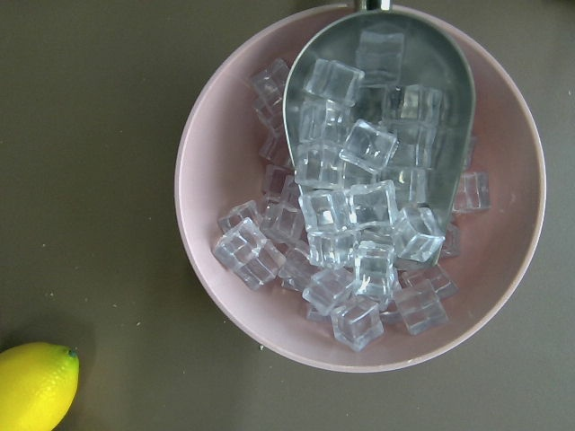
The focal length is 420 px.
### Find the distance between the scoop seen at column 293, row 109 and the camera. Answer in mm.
233

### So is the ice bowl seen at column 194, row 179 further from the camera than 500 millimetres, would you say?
No.

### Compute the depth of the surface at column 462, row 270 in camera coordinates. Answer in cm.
26.6

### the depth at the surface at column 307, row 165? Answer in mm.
237

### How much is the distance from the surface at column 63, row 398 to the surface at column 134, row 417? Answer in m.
0.060

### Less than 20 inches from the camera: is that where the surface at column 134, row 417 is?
Yes.

